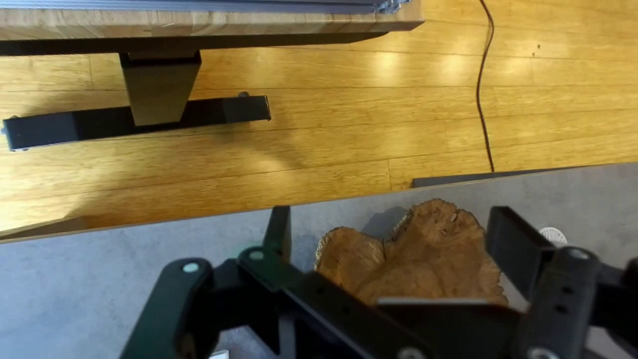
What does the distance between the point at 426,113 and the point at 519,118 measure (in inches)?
20.33

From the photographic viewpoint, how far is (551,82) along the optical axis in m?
1.75

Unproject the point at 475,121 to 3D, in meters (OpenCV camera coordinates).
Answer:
(0.662, -0.254, 1.559)

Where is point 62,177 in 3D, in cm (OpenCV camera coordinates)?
(-69.1, -1.2, 98.1)

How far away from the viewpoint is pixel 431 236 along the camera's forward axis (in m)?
0.45

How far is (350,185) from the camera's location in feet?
4.29

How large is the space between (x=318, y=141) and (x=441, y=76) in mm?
626

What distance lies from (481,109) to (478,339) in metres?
1.67

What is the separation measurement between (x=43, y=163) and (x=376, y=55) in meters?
1.11

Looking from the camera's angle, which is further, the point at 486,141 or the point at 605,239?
the point at 486,141

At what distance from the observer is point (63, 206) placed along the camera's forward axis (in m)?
0.98

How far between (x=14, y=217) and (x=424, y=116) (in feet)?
4.44

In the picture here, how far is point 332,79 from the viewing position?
130.2 cm

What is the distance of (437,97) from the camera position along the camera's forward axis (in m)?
1.49

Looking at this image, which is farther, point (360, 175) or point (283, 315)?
point (360, 175)

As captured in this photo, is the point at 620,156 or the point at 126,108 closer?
the point at 126,108

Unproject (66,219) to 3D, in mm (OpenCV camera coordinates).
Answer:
(-668, 99, 962)

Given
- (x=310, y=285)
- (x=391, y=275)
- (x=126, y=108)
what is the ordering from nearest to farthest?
(x=310, y=285)
(x=391, y=275)
(x=126, y=108)

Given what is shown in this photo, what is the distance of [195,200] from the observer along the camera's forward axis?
110.5cm

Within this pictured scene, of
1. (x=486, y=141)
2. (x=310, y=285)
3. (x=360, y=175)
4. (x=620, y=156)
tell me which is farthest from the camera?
(x=620, y=156)

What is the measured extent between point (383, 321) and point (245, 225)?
1.070ft

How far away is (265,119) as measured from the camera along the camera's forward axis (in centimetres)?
118.1

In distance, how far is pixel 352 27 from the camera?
0.43 metres
